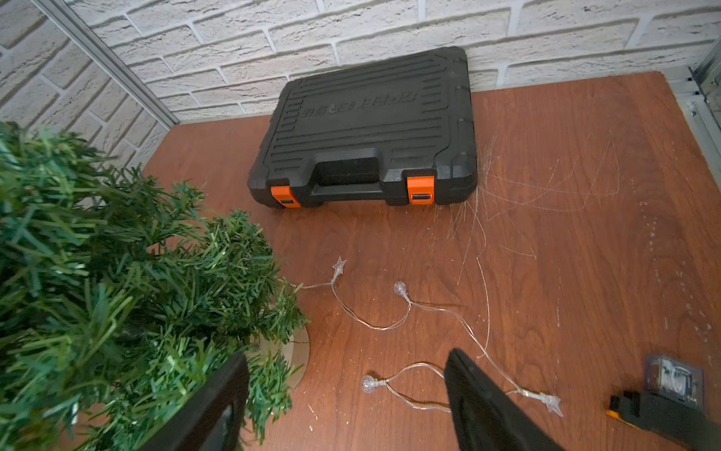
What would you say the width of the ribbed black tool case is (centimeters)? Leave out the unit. 34.2
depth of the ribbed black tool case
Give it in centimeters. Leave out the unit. 38.6
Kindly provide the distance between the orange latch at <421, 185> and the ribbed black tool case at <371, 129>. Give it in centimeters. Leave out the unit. 11.6
